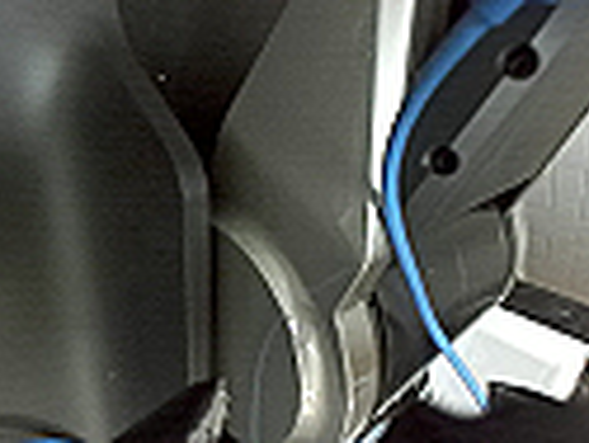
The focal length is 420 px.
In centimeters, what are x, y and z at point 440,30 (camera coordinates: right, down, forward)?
(4.2, -5.5, 12.5)

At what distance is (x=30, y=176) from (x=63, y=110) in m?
0.025

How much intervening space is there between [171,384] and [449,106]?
5.62 inches

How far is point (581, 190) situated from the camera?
1.169 metres

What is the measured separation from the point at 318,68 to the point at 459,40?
52mm

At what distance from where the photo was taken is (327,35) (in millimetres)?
125

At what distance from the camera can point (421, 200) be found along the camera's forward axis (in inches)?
4.81

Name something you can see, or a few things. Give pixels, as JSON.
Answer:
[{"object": "silvery metal ring", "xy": [355, 346]}, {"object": "bright blue cable", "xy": [398, 205]}, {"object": "angular dark bar", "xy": [553, 101]}]

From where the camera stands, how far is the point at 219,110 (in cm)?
22.5

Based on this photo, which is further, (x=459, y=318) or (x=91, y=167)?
(x=459, y=318)

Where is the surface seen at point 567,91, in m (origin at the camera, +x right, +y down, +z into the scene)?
(0.087, -0.041, 0.140)

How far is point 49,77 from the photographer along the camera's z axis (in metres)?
0.138

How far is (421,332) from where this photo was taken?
0.538 ft

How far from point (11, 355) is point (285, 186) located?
116mm

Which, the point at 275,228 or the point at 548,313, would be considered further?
the point at 548,313

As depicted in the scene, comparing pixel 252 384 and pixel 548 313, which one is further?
pixel 548 313

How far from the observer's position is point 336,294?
0.131m

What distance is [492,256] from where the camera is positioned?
0.691 ft
